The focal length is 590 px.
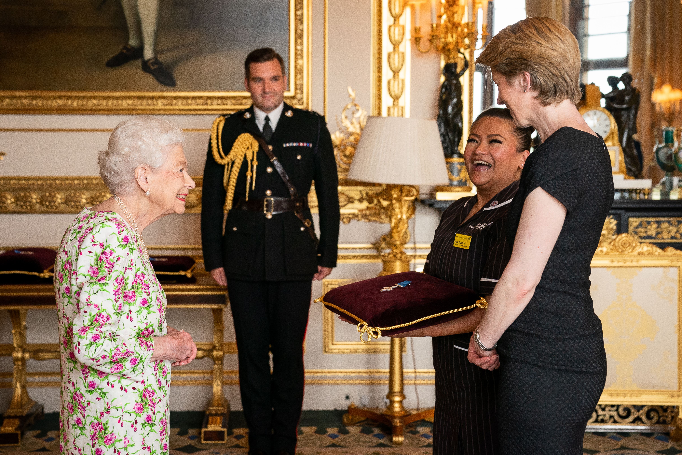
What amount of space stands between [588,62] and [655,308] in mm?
1563

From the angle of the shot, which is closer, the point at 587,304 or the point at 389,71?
the point at 587,304

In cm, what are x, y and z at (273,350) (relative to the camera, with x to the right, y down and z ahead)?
(-33, 61, 291)

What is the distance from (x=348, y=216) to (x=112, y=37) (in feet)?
5.81

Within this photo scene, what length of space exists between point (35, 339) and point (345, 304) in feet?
9.02

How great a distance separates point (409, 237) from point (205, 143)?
1.39m

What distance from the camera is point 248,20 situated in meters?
3.54

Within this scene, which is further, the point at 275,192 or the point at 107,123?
the point at 107,123

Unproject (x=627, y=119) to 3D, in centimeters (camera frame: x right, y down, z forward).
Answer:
(173, -65, 358)

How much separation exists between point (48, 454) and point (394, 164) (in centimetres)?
227

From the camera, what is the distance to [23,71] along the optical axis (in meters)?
3.53

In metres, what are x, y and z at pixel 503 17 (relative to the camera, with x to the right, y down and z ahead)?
(1.02, -1.31, 3.70)

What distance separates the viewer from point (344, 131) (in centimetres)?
363

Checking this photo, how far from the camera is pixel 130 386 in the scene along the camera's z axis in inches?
58.5

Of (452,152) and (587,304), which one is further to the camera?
(452,152)

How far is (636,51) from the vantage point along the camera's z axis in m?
3.69

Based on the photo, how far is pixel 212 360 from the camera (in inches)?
143

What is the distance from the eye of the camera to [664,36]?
367cm

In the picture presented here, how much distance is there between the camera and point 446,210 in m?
1.99

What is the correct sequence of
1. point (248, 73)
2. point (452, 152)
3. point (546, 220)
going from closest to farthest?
point (546, 220), point (248, 73), point (452, 152)

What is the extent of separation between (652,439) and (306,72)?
282 centimetres

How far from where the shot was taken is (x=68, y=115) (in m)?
3.58

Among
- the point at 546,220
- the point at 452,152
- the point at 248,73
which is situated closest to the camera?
the point at 546,220
